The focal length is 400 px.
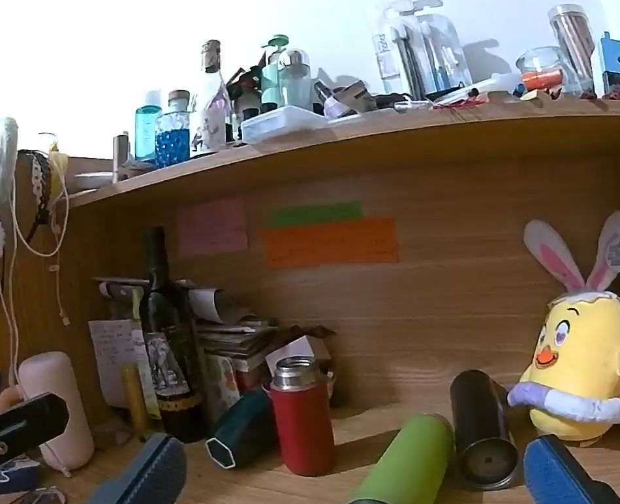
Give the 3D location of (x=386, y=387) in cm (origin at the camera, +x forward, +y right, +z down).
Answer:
(58.4, 11.6, 20.6)

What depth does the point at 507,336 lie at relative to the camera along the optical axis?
510 millimetres

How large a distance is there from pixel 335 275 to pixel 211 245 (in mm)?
231

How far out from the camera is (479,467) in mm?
326

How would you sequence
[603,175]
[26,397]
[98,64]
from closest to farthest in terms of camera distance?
[26,397]
[603,175]
[98,64]

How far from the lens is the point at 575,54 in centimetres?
38.0

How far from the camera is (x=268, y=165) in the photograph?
0.450 m

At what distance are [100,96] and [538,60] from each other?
2.913 feet

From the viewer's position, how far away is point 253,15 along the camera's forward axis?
65.2 cm

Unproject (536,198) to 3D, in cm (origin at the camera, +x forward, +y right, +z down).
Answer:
(48.2, 30.1, -8.5)

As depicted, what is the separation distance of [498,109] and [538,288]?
0.978 feet

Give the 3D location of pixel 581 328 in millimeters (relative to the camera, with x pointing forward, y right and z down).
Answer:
(354, 290, 71)

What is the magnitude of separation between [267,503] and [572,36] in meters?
0.661

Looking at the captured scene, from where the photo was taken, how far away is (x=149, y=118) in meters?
0.592

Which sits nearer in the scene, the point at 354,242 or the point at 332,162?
the point at 332,162

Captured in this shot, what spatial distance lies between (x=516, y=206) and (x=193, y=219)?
526mm

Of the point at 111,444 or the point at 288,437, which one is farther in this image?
the point at 111,444

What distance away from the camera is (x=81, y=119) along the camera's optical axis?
2.797 feet

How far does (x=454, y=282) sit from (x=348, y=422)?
0.248m

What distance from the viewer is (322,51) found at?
0.606 m

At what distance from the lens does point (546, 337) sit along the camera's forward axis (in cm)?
40.2

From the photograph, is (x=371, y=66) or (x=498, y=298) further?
(x=371, y=66)

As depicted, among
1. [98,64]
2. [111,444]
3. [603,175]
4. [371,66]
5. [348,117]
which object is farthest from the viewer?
[98,64]
